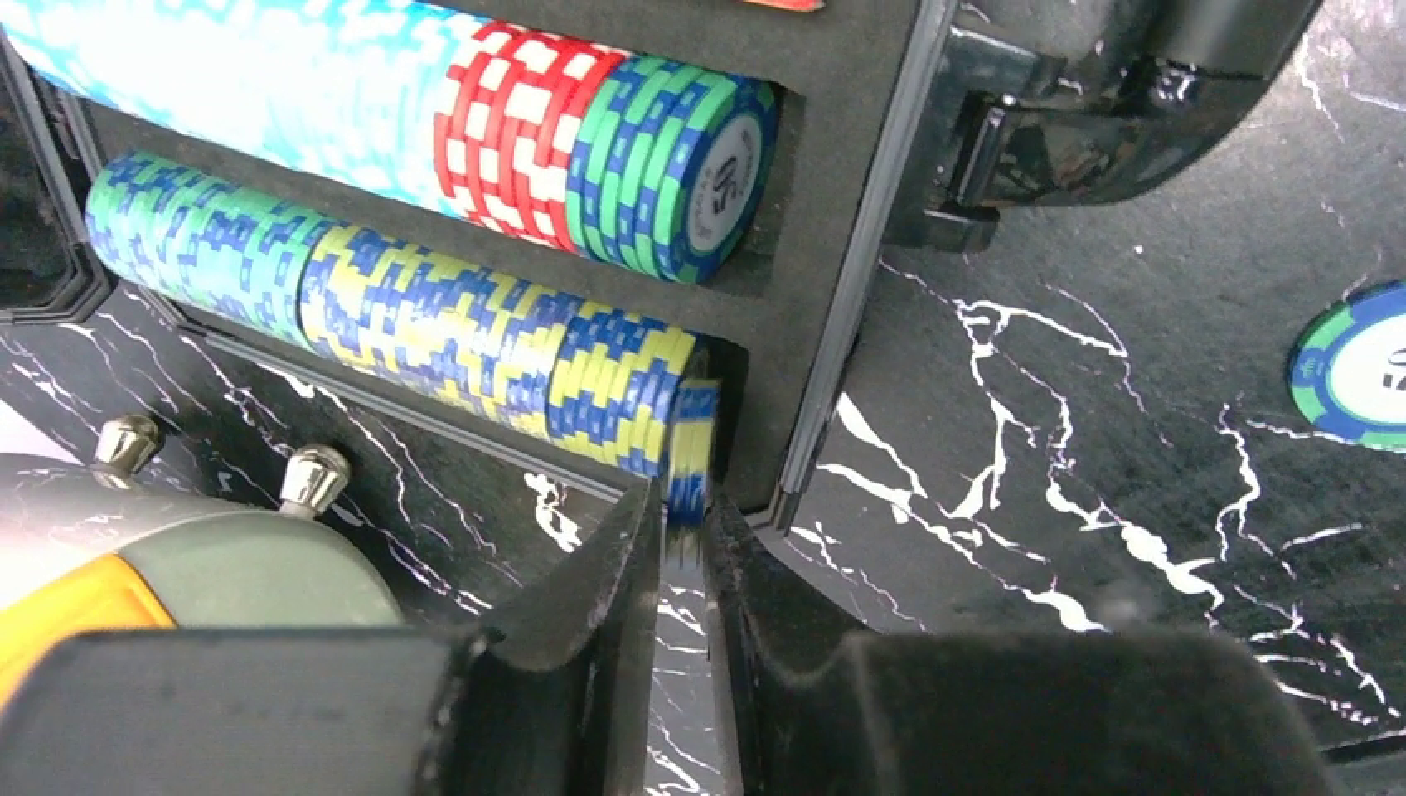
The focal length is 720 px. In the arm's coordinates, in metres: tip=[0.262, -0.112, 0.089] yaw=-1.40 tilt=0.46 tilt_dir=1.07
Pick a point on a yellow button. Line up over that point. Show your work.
Yellow button: pixel (100, 597)
Where the gripper would land: (678, 490)
Error right in the image ≈ -0.173 m
Error up in the image ≈ -0.070 m
Image right, in the arm's axes = (cos(yaw), sin(yaw)) = (cos(-1.40), sin(-1.40)) = (0.170, -0.985)
Image up, in the arm's axes = (-sin(yaw), cos(yaw)) = (0.985, 0.170)
Move = error right × image right + error up × image up = -0.173 × (0.170, -0.985) + (-0.070) × (0.985, 0.170) = (-0.098, 0.159) m
Target = tip + move = (0.262, -0.112) + (-0.098, 0.159) = (0.164, 0.047) m
Length of the move = √((-0.098)² + 0.159²) = 0.187 m
Already lined up (within 0.02 m)? 0.187 ≥ 0.02, so no
